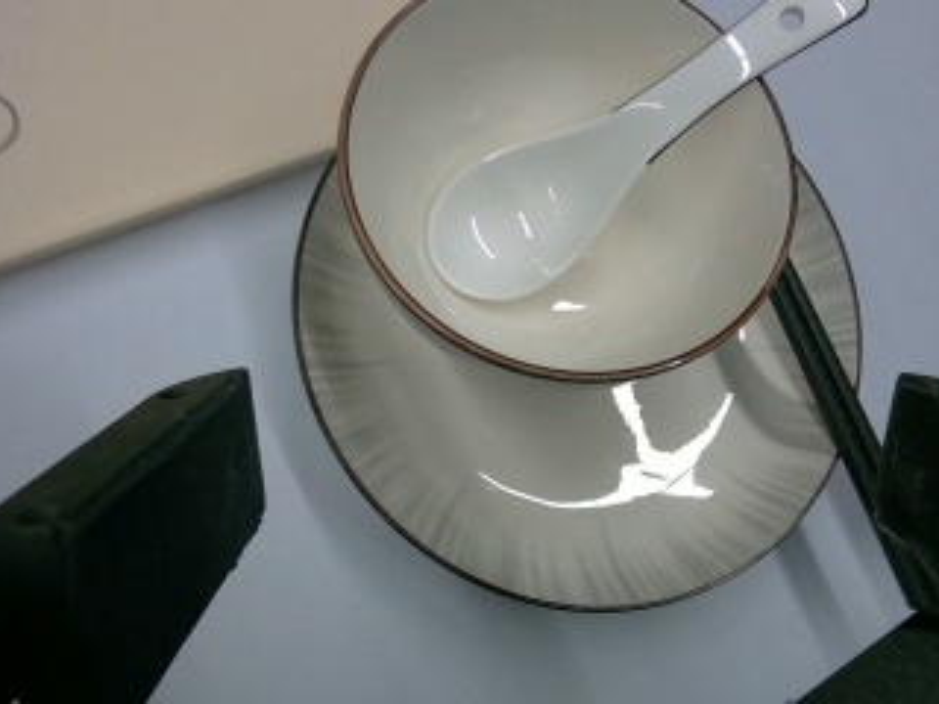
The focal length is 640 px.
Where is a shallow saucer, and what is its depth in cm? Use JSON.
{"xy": [597, 494], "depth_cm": 20.6}
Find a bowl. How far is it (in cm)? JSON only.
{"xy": [485, 71], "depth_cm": 18.3}
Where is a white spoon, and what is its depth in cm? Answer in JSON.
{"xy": [523, 209], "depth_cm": 19.1}
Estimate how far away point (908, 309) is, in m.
0.254
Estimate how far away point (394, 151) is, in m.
0.177
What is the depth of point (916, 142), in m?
0.274
